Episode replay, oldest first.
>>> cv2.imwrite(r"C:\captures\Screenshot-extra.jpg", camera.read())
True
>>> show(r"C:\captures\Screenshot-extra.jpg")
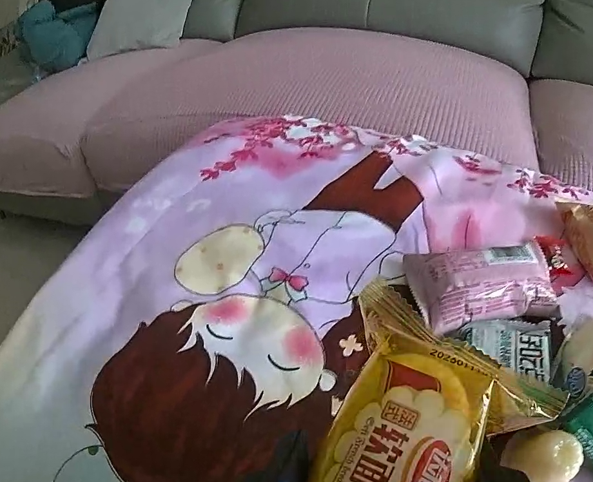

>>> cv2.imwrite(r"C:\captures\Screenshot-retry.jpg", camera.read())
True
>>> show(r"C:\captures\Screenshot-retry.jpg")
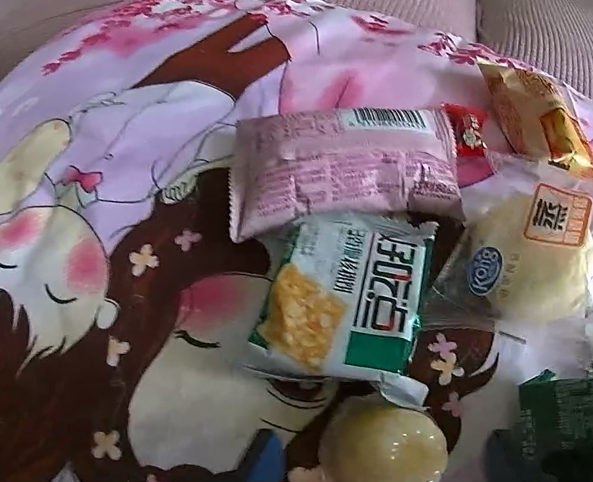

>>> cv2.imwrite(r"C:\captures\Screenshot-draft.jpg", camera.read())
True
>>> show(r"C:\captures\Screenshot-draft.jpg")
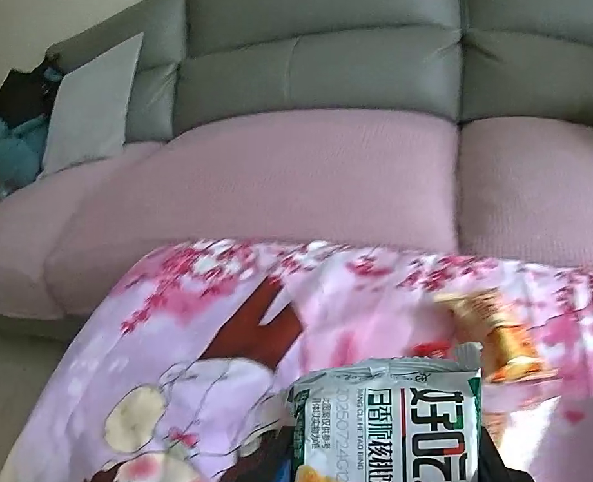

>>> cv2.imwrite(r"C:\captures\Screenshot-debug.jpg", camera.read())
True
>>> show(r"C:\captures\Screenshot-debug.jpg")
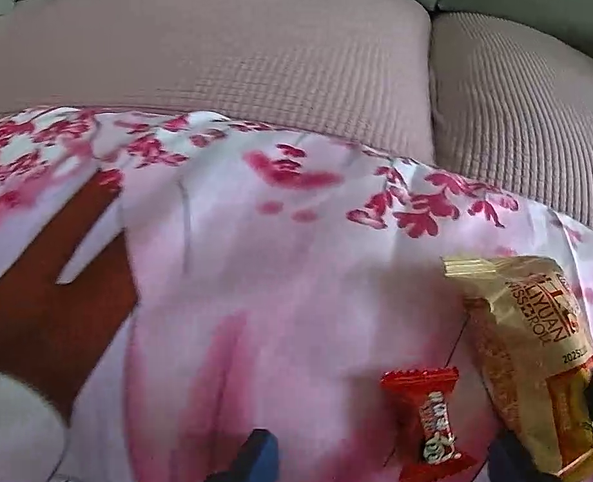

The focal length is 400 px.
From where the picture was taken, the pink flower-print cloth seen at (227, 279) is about 150 mm away.
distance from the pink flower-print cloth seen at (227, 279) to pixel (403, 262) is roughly 73 mm
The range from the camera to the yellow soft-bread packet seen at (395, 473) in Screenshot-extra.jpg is 75 mm.
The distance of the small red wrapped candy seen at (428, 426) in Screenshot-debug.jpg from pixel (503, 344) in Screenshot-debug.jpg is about 43 mm.
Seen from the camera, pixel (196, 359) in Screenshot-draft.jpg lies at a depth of 327 mm.
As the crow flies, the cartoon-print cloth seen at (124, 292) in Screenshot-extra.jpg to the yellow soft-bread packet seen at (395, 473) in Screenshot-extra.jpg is 244 mm.
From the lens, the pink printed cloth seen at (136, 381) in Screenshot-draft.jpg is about 318 mm away.
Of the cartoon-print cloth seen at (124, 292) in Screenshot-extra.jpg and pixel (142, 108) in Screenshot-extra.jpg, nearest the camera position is the cartoon-print cloth seen at (124, 292) in Screenshot-extra.jpg.
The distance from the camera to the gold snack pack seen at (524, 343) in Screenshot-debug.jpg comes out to 119 mm.
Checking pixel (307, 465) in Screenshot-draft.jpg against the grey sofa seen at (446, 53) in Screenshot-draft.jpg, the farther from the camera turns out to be the grey sofa seen at (446, 53) in Screenshot-draft.jpg.
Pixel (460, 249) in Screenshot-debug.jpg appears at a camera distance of 173 mm.
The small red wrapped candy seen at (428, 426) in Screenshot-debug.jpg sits 111 mm from the camera.
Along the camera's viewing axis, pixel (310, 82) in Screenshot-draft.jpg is 908 mm out.
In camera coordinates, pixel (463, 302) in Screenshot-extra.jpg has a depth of 212 mm.
